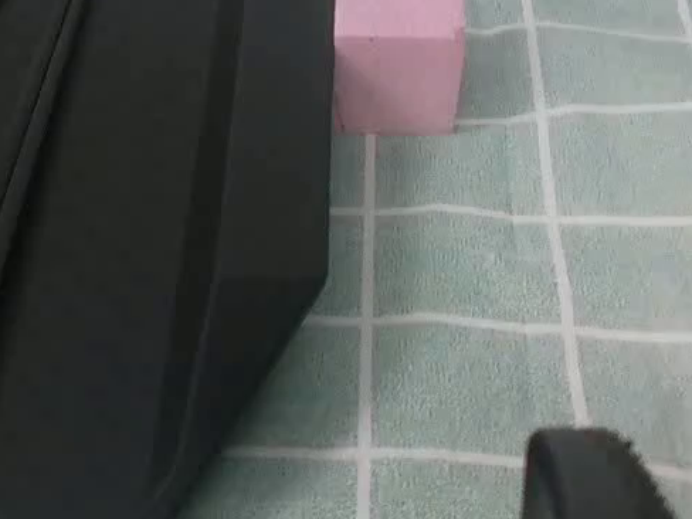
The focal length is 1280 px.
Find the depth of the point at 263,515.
10.9 inches
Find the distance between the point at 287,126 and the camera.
12.6 inches
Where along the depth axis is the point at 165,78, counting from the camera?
15.2 inches
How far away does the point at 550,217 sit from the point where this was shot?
13.5 inches
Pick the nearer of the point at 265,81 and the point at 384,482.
The point at 384,482
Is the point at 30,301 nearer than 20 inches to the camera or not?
Yep
